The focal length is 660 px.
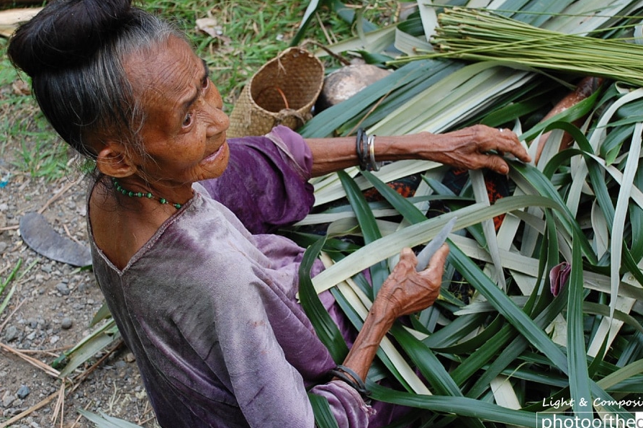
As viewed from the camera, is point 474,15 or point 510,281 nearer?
point 510,281

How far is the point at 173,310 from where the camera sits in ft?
4.65

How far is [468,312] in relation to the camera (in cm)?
181

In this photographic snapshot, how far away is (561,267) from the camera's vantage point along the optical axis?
5.77 ft

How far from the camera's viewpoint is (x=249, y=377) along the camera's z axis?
1.39 metres

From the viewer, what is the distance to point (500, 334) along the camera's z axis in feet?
5.64

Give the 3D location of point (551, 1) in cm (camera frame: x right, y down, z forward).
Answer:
(79, -73, 228)

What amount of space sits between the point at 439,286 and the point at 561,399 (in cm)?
40

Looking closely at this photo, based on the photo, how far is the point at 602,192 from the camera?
1836 millimetres

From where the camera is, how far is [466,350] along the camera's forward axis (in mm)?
1754

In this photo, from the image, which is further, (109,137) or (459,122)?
(459,122)

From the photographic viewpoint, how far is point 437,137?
206cm

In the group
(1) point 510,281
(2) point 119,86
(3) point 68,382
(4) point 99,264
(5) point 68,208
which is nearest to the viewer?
(2) point 119,86

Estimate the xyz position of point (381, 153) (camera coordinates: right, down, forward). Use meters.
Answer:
(0.19, -0.19, 2.10)

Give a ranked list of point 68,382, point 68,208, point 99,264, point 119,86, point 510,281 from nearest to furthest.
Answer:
point 119,86
point 99,264
point 510,281
point 68,382
point 68,208

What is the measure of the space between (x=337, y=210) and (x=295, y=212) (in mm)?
172

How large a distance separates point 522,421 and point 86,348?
1447 millimetres

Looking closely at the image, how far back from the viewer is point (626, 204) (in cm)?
173

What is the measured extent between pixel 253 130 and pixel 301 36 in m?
0.61

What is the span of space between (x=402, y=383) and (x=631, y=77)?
115 cm

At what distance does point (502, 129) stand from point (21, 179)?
203 cm

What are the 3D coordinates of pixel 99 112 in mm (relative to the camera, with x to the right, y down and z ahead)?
(-413, -188, 1241)
